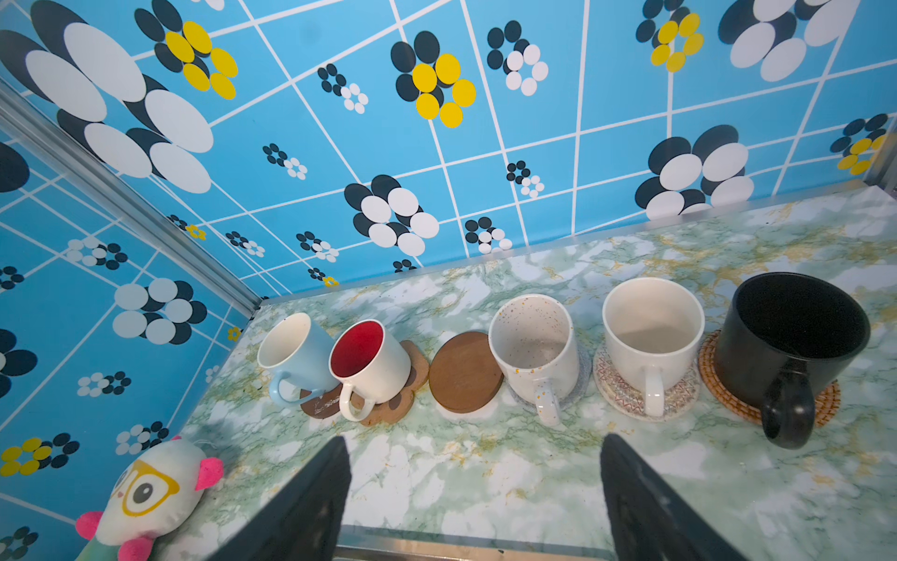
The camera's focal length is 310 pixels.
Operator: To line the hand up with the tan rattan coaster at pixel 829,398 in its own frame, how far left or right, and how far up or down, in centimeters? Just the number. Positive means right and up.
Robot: [34, -14]
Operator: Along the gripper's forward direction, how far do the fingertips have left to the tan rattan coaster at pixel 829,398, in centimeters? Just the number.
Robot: 15
